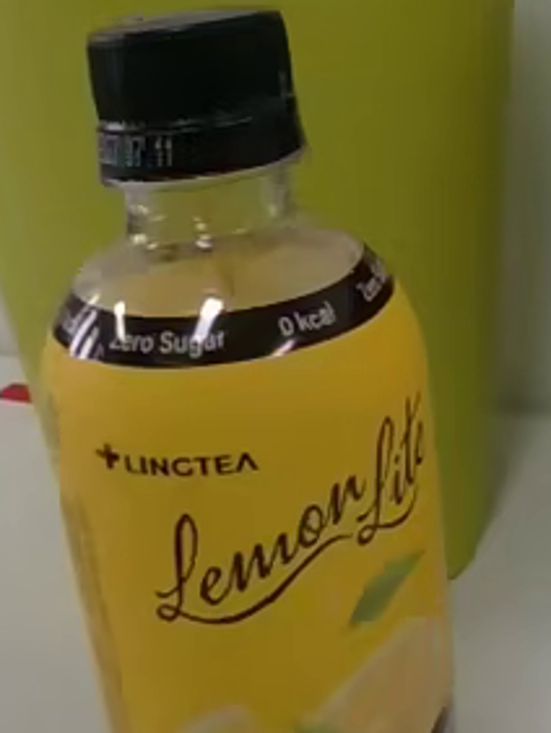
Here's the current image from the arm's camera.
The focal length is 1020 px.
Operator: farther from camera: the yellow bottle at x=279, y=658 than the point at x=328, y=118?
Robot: No
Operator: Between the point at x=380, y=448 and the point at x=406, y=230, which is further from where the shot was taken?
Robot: The point at x=406, y=230
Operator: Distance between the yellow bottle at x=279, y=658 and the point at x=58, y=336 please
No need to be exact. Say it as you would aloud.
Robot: Two inches
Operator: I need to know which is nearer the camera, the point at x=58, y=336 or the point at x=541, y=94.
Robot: The point at x=58, y=336
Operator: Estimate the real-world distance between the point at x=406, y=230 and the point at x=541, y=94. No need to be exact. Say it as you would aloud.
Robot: Six inches
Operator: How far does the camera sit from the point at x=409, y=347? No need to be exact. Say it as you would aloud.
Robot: Six inches
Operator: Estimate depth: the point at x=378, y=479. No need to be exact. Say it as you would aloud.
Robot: Six inches
